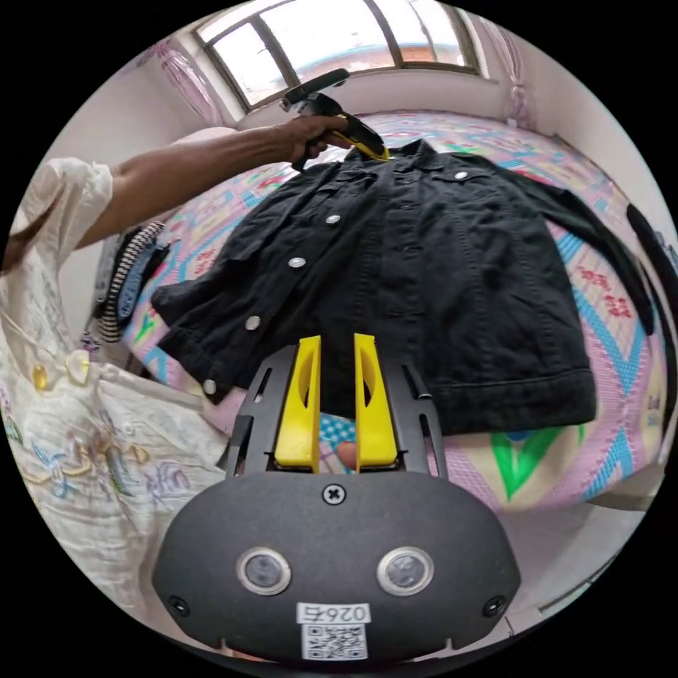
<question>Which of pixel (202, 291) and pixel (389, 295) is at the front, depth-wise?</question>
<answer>Pixel (389, 295).</answer>
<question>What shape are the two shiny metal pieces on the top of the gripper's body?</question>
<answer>They are round.</answer>
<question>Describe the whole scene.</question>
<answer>A black jacket is laid out on a bed with a colorful patterned cover, in a room with a window at the back. A person in a white embroidered top reaches over from the left, holding a gripper at the jacket's collar. Another gripper with yellow jaws is in the foreground, and some folded clothes sit at the left side of the bed.</answer>
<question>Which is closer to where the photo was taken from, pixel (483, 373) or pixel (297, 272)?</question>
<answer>Pixel (483, 373).</answer>
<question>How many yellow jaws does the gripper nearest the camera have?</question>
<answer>It has two yellow jaws.</answer>
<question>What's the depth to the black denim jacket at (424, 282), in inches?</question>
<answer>10.7 in.</answer>
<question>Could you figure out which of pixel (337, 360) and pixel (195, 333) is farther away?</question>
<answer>Pixel (195, 333).</answer>
